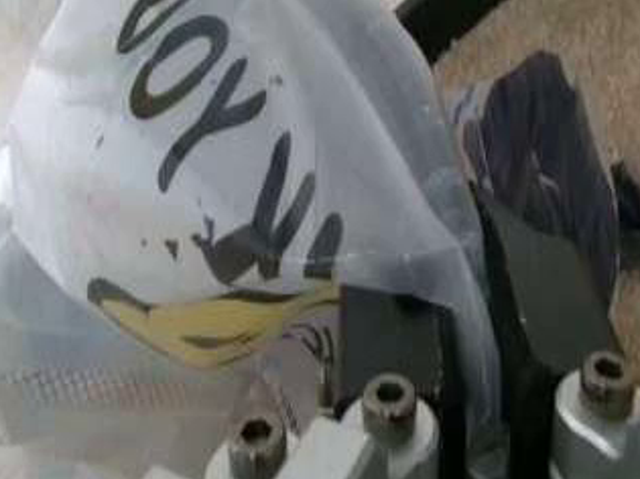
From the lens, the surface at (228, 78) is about 0.127 m away.
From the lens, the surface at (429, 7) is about 0.477 m away.
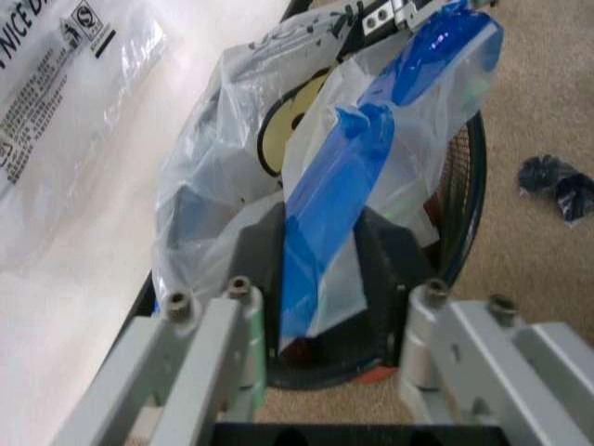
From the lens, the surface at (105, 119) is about 0.406 m away.
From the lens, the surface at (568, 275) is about 0.365 m away.
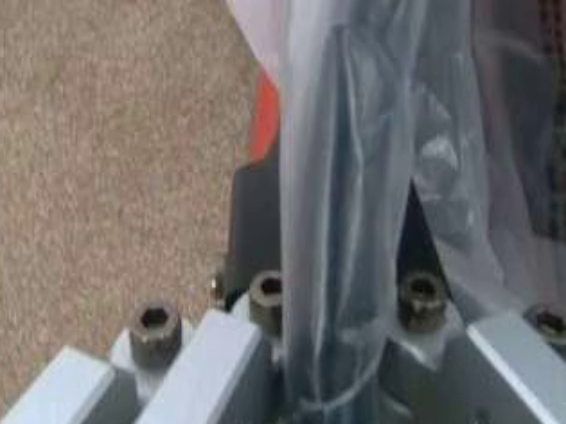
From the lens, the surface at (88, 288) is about 0.430 m away.
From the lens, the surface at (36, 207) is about 0.440 m away.
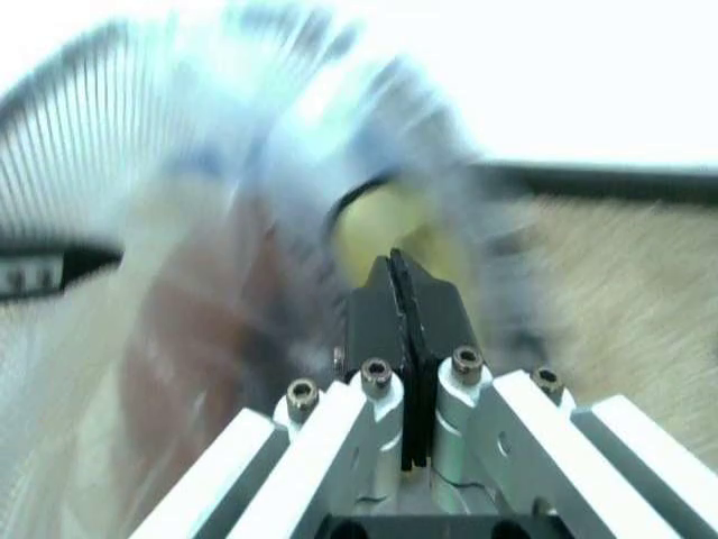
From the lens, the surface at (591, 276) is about 0.433 m away.
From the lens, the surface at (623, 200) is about 0.454 m away.
